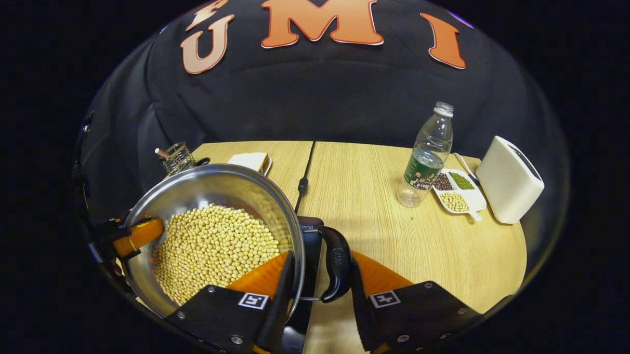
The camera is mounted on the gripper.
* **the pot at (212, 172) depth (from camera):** 200 millimetres.
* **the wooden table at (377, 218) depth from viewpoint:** 284 millimetres.
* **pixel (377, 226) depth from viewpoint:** 271 millimetres.
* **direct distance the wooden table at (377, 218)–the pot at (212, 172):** 288 millimetres.
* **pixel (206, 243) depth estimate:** 175 millimetres.
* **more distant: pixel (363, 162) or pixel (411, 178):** Pixel (363, 162).
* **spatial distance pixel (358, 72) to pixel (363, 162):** 308 millimetres.
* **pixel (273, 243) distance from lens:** 181 millimetres.
